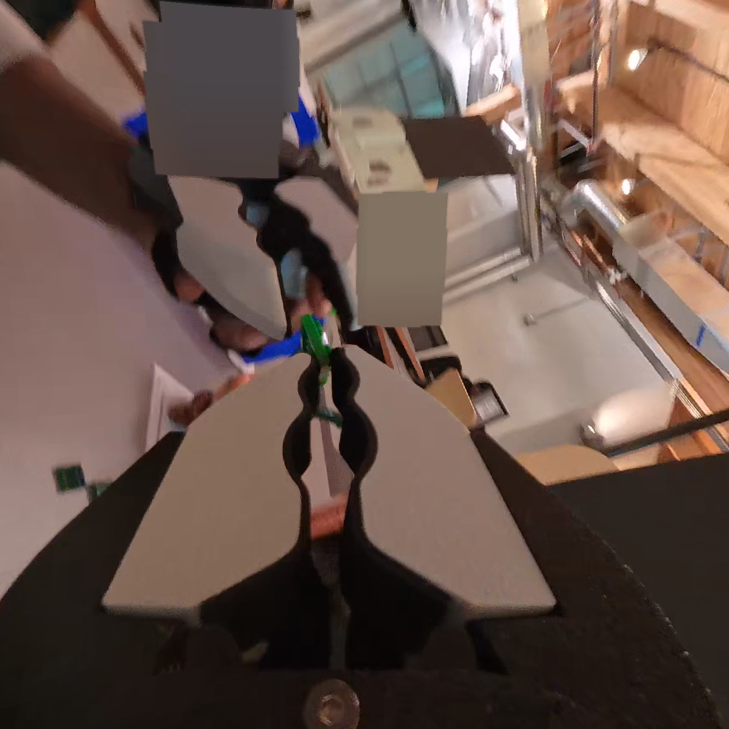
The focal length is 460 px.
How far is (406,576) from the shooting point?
0.066 m

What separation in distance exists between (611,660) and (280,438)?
0.204 ft

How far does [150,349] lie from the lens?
0.396 m

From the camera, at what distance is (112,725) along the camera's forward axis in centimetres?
4.4

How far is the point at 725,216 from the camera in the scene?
11.669 ft

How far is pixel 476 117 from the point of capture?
4.650 feet

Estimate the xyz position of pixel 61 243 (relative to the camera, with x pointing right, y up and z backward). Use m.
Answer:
(-0.231, 0.091, -0.341)

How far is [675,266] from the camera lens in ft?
12.194

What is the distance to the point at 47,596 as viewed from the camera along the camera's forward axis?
5.9 centimetres

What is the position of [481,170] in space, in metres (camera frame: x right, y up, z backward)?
(0.301, 0.503, -1.275)

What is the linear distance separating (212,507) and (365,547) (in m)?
0.026

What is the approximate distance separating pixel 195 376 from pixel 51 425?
186 mm

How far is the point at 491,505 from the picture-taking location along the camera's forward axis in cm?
7.9

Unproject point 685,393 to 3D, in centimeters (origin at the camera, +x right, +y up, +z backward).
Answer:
(312.7, -30.7, -475.9)

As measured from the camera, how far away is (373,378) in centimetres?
11.1
